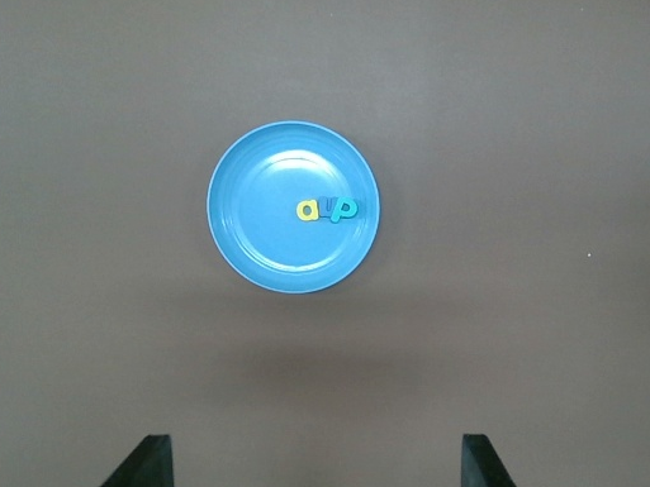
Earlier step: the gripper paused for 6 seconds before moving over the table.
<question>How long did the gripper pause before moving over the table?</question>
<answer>6 seconds</answer>
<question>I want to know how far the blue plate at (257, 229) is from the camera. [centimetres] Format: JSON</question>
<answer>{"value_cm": 58.8}</answer>
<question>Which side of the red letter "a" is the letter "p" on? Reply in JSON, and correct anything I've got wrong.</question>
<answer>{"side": "right", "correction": "The letter a is yellow, not red."}</answer>
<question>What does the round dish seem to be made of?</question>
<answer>Shiny plastic, it seems</answer>
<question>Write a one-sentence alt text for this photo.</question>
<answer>A plate with a few colorful toy letters on it sits on a plain gray-brown surface, seen from above.</answer>
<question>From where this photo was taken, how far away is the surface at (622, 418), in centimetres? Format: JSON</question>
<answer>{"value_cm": 61.4}</answer>
